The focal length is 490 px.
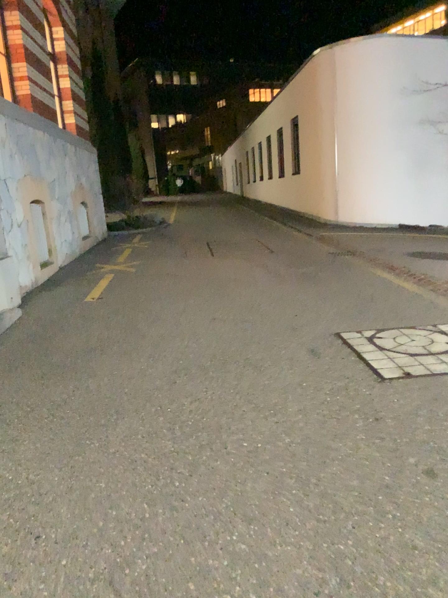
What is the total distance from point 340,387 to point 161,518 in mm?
1638

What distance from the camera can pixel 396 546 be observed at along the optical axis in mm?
1943

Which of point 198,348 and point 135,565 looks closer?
point 135,565

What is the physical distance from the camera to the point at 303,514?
7.07 ft

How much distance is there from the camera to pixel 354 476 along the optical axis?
7.84 ft

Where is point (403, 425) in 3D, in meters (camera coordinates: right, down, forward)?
(1.03, 0.76, 2.82)

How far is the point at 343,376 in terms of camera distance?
3.54m

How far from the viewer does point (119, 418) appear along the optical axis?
3.10 m

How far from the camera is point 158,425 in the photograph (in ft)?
9.82

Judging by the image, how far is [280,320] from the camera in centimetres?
468

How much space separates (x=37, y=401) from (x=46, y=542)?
1.46 meters

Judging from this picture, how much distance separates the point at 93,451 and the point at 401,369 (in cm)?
220

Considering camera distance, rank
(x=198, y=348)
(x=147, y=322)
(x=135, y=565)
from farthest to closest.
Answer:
1. (x=147, y=322)
2. (x=198, y=348)
3. (x=135, y=565)

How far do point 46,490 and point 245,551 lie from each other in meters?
1.05

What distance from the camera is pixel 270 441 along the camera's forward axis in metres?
2.75

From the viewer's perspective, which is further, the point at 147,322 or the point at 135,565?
the point at 147,322

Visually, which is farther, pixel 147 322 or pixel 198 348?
pixel 147 322

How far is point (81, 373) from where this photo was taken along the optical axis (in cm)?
383

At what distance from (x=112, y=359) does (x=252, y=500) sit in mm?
2122

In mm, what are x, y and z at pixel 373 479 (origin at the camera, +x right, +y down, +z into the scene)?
(719, 890, 2361)

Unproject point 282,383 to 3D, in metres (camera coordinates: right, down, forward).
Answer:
(0.42, 0.64, 3.48)

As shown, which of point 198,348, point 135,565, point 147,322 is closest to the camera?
point 135,565

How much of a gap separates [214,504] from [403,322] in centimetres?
282
